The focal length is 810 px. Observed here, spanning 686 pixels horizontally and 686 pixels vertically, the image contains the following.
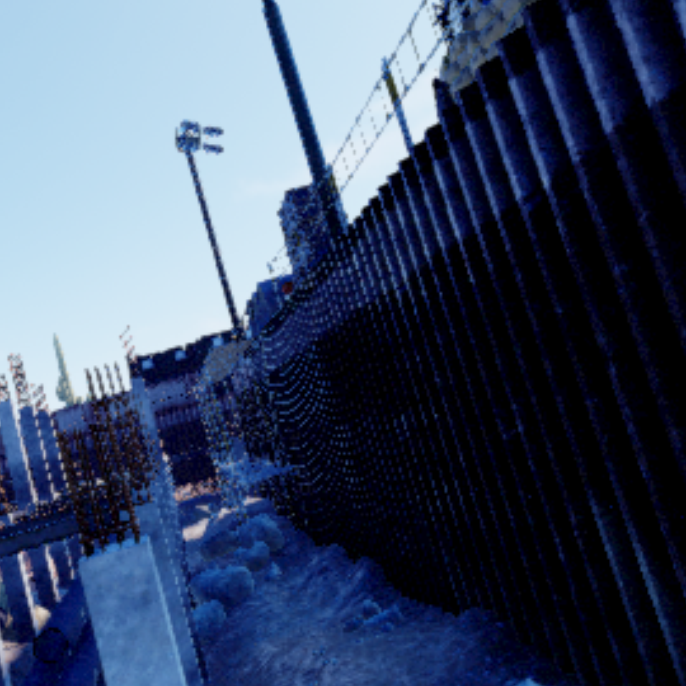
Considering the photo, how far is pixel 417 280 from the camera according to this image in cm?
1044

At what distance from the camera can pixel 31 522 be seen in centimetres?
2104

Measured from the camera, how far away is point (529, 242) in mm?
7490

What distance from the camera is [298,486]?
25.3m

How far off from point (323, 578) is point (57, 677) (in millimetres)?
6375

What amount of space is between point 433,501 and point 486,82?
6.86m

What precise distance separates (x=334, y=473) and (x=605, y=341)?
1307 cm

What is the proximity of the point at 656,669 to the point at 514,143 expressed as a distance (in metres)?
4.63

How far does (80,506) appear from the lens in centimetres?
733

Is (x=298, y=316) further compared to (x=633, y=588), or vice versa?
(x=298, y=316)

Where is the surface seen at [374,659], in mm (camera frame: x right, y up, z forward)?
(369, -4338, 11656)

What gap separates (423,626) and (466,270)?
20.4ft

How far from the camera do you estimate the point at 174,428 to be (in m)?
60.6

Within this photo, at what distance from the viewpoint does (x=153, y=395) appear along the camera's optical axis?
62.8 m

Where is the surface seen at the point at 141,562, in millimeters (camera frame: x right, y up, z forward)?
(-1784, -1885, 7051)

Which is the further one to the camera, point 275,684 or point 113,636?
point 275,684

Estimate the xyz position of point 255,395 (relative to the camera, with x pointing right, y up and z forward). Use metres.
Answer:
(-3.28, -1.78, 29.14)

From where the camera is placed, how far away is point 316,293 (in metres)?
15.9

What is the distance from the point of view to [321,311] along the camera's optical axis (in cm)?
1586

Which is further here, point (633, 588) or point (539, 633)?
point (539, 633)

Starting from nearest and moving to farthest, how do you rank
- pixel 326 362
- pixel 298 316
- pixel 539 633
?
pixel 539 633 → pixel 326 362 → pixel 298 316

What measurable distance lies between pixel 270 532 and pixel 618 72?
2200 cm

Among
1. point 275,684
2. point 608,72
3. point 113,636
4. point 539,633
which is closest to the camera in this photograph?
point 608,72
